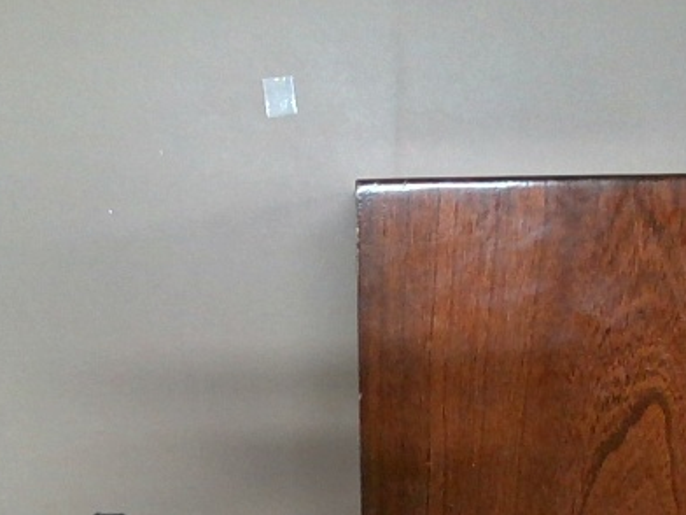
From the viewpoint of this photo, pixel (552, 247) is 35 centimetres away.
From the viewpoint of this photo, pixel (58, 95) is 56 centimetres away.
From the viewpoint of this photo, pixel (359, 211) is 35 centimetres away.
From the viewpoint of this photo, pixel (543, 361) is 35 centimetres away.
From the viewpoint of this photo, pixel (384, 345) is 36 centimetres away.
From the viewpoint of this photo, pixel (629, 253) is 35 centimetres away.
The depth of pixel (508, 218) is 35 centimetres.
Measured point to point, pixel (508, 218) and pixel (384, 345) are 9 centimetres apart.
